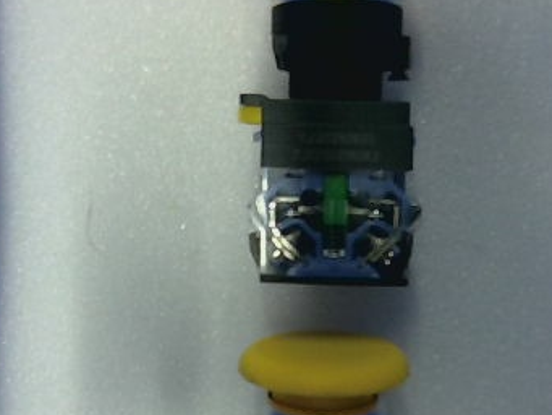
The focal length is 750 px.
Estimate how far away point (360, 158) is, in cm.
15.8
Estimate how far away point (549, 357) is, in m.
0.190
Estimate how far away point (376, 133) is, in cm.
15.8
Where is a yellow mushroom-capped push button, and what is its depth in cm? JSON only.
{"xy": [324, 365], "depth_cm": 16.3}
